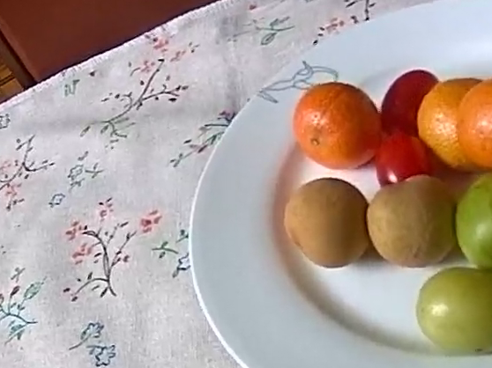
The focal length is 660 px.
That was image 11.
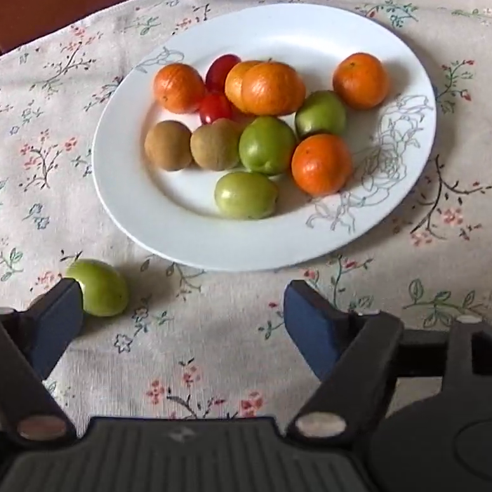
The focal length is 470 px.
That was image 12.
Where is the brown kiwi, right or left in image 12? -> left
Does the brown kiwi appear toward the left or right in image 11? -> right
